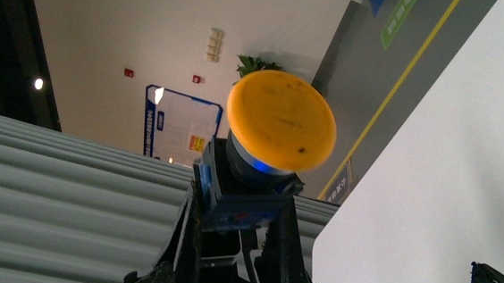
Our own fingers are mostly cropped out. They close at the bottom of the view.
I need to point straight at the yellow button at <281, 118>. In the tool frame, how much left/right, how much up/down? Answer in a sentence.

The in-plane displacement from the gripper axis to the yellow button at <281, 118> amounts to 0.4 in left and 1.4 in up.

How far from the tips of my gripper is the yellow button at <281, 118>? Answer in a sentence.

Measured from the fingertips, the yellow button at <281, 118> is 1.9 in away.

